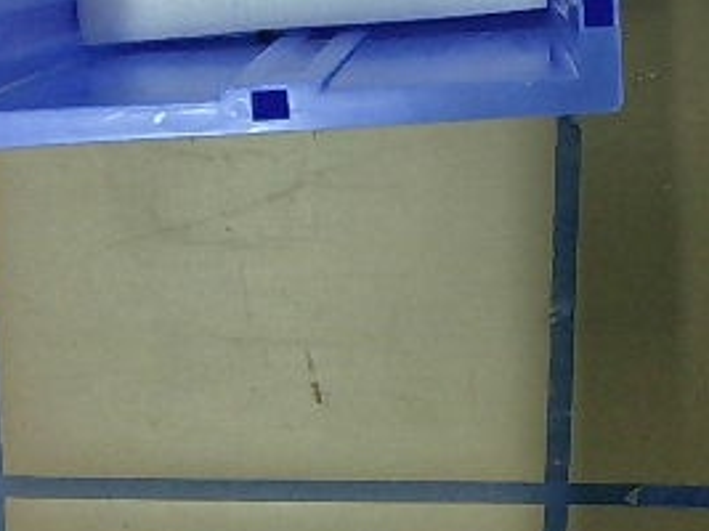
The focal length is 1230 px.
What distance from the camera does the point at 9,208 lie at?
520 mm

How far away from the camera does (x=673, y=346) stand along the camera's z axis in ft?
1.658

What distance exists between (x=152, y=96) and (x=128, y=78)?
0.045 metres

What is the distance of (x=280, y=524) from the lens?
552mm

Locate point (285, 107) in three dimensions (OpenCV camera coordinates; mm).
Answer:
(-19, -45, 349)

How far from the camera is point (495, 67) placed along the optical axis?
364mm

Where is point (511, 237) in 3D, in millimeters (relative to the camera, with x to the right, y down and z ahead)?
(64, -11, 499)

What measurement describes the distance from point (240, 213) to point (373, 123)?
0.171 m

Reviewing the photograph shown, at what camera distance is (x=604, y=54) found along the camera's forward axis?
33.7 cm

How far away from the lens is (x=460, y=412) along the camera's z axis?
52.5 cm

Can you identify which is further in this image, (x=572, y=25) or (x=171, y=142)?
(x=171, y=142)

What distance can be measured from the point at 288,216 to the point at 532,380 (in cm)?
12.3

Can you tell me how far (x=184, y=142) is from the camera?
19.78 inches

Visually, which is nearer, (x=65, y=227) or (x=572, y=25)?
(x=572, y=25)

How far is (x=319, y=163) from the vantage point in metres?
0.499

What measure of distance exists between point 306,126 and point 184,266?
0.184 meters

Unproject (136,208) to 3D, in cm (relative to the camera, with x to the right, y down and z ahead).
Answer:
(-8.8, -2.4, 51.4)

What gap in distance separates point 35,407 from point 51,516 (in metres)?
0.051

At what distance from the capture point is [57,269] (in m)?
0.526

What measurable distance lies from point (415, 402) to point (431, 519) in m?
0.055

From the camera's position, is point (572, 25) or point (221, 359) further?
point (221, 359)
